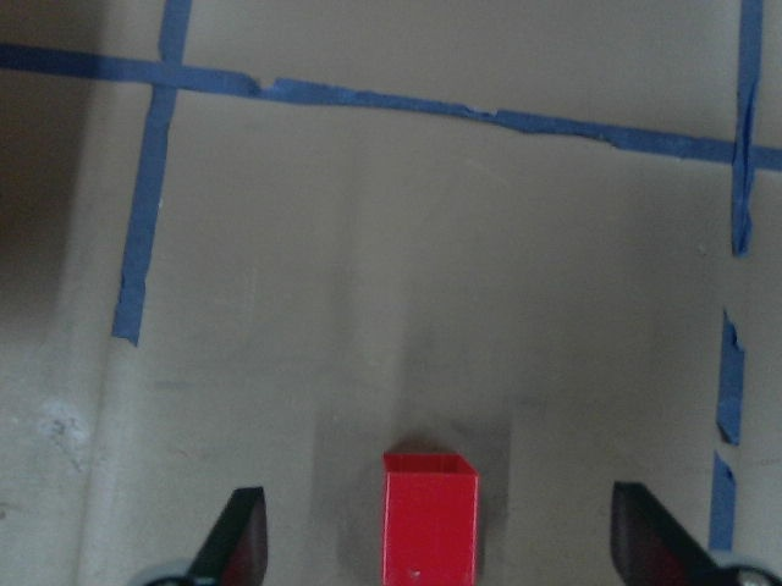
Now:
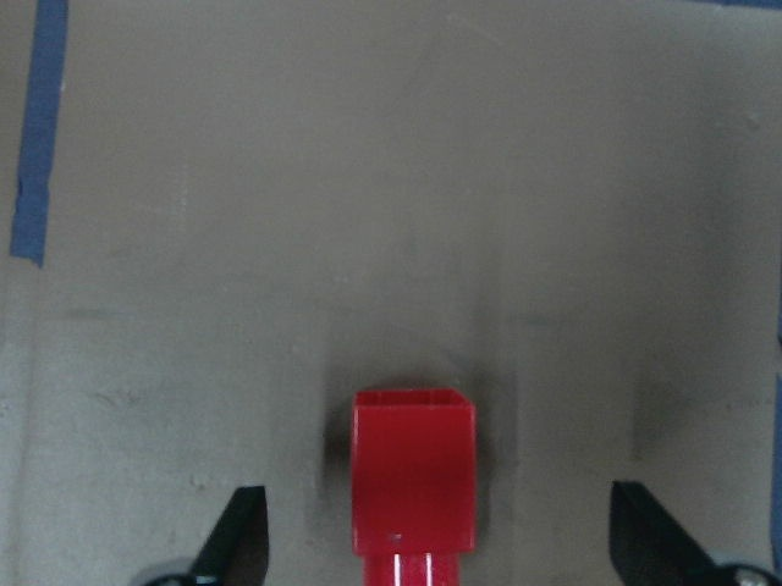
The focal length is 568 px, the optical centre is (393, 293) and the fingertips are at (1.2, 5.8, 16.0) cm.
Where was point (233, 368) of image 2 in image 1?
[285, 432]
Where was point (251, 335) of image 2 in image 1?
[300, 406]
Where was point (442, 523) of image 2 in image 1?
[450, 564]
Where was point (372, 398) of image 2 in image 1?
[395, 460]
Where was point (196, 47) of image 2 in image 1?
[267, 172]
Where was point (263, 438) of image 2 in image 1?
[306, 489]
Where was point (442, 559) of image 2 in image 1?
out of view
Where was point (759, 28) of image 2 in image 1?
[709, 174]
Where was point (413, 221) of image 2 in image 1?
[432, 319]
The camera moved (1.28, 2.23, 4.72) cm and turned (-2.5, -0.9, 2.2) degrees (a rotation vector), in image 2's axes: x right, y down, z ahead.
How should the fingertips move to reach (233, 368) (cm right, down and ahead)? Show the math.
In image 1: (285, 432)
Lens distortion: small
Without the rotation = (285, 432) rotated by (2.5, 0.9, -2.2) degrees = (300, 409)
Parallax in x = 300 - 233 = 67 px
Pixels from centre = 300 - 393 = -93 px
Depth = (focal length * move right - pixels from centre * move ahead) / parallax = (568 * 1.28 - (-93) * 4.72) / 67 = (727.04 - (-438.96)) / 67 = 1166 / 67 = 17.4 cm
Right of the camera = (x - centre x) * depth / focal length = (233 - 393) * 17.4 / 568 = -4.9 cm
Down from the camera = (y - centre y) * depth / focal length = (368 - 293) * 17.4 / 568 = 2.3 cm
From the fingertips = (right, down, depth) - fingertips = (-4.9, 2.3, 17.4) - (1.2, 5.8, 16.0) = (-6.1, -3.5, 1.4) cm
Between the fingers? no
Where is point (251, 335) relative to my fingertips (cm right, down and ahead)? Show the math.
In image 1: (300, 406)
Lens distortion: small
Without the rotation = (300, 406) rotated by (2.5, 0.9, -2.2) degrees = (314, 383)
Parallax in x = 314 - 251 = 63 px
Pixels from centre = 314 - 393 = -79 px
Depth = (focal length * move right - pixels from centre * move ahead) / parallax = (568 * 1.28 - (-79) * 4.72) / 63 = (727.04 - (-372.88)) / 63 = 1099.92 / 63 = 17.5 cm
Right of the camera = (x - centre x) * depth / focal length = (251 - 393) * 17.5 / 568 = -4.4 cm
Down from the camera = (y - centre y) * depth / focal length = (335 - 293) * 17.5 / 568 = 1.3 cm
From the fingertips = (right, down, depth) - fingertips = (-4.4, 1.3, 17.5) - (1.2, 5.8, 16.0) = (-5.6, -4.5, 1.5) cm
Between the fingers? no
